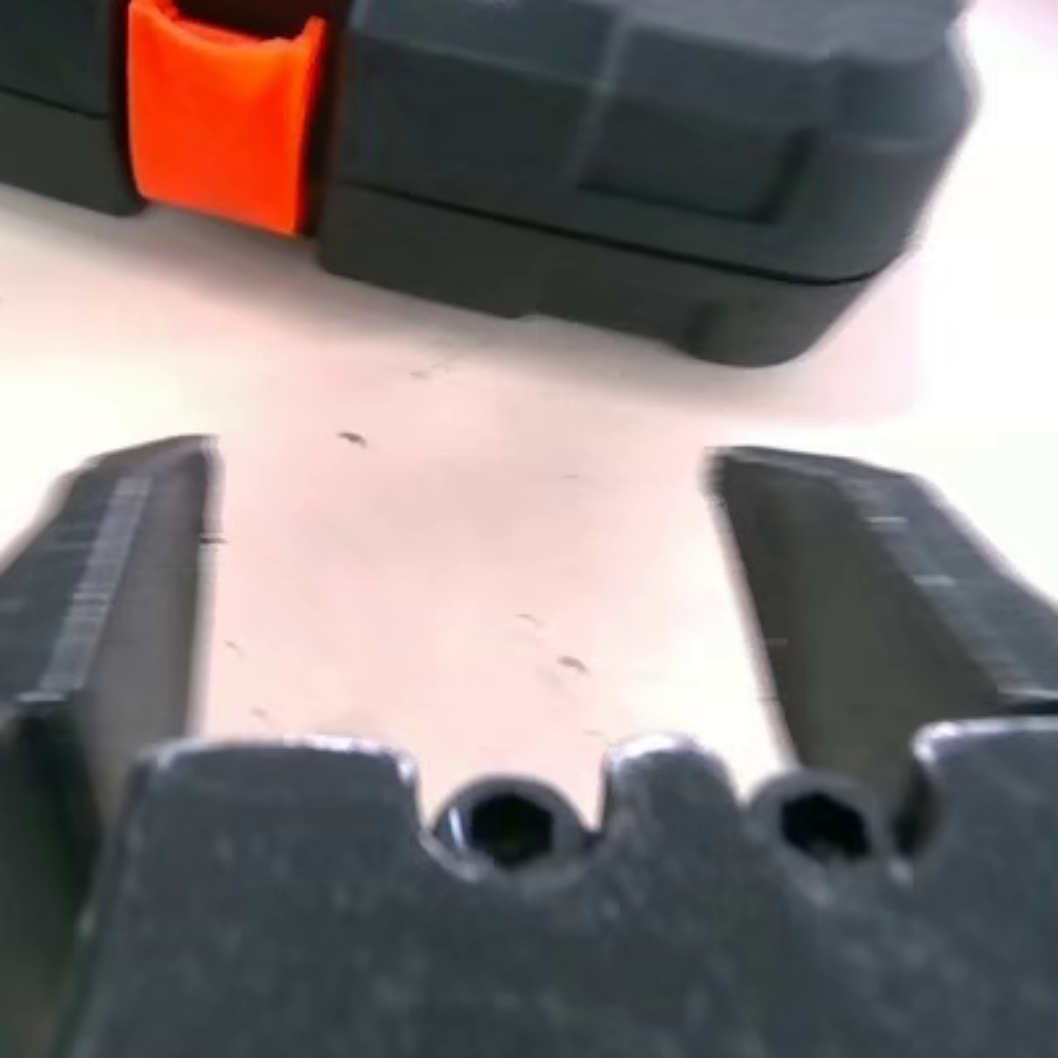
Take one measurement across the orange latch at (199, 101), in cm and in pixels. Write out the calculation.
True size: about 2.9 cm
Opposite edges: (129, 93), (309, 115)
Size in the image = sqrt((309 - 129)^2 + (115 - 93)^2) = 181 px
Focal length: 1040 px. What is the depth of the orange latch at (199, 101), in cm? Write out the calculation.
Distance from the camera = focal length * true size / size in the image = 1040 * 2.9 / 181 = 16.7 cm
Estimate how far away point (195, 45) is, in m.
0.15
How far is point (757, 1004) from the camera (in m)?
0.05
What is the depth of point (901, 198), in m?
0.16
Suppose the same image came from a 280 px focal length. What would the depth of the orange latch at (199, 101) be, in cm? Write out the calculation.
Distance from the camera = focal length * true size / size in the image = 280 * 2.9 / 181 = 4.5 cm
